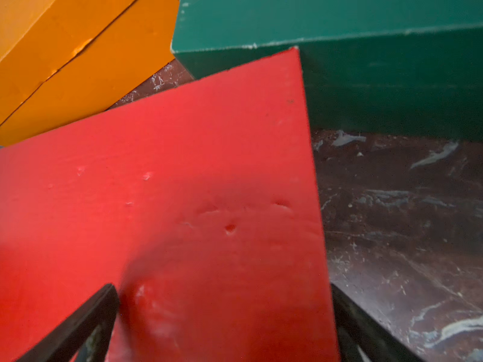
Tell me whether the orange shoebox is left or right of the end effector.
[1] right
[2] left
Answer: [2] left
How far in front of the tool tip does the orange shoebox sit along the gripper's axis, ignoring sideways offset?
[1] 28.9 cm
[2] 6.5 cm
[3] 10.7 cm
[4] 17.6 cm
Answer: [4] 17.6 cm
